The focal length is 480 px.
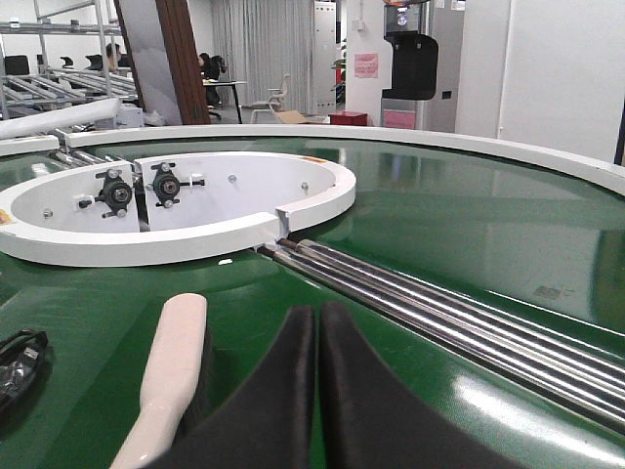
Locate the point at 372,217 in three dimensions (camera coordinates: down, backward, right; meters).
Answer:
(-0.004, -0.814, 0.098)

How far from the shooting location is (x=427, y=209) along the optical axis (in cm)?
84.9

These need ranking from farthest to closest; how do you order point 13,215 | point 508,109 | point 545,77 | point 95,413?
point 508,109
point 545,77
point 13,215
point 95,413

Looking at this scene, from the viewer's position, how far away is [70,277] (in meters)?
0.592

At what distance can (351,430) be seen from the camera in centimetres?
6.8

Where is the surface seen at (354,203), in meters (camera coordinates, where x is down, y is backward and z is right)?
(-0.030, -0.894, 0.075)

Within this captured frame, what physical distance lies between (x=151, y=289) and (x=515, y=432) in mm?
402

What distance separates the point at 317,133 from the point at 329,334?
1579 mm

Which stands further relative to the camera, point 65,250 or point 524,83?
point 524,83

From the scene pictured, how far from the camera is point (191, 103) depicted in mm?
2031

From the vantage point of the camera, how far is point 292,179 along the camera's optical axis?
1100 millimetres

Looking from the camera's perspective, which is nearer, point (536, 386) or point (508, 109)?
point (536, 386)

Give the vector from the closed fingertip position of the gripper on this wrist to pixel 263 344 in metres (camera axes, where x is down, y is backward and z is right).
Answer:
(0.087, -0.335, -0.048)

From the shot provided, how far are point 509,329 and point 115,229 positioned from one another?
2.787 ft

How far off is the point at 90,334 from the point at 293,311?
0.431 metres

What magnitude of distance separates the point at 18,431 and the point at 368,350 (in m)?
0.370

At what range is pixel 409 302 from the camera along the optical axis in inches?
20.66

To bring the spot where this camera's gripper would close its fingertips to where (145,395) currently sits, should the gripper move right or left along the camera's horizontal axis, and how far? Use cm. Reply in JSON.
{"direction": "left", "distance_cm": 10.5}

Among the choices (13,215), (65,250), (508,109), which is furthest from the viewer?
(508,109)

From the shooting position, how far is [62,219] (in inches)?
36.57

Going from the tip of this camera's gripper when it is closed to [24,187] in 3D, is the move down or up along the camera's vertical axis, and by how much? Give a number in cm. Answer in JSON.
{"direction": "up", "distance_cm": 8.8}

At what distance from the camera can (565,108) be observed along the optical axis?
10.169 feet

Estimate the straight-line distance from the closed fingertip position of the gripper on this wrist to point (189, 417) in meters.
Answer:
0.220

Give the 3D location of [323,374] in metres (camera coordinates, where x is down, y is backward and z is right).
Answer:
(0.032, -0.100, 0.002)

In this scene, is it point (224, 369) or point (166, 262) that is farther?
point (166, 262)

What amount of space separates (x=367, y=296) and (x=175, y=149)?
108.3 centimetres

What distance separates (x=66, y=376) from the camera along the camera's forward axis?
1.361ft
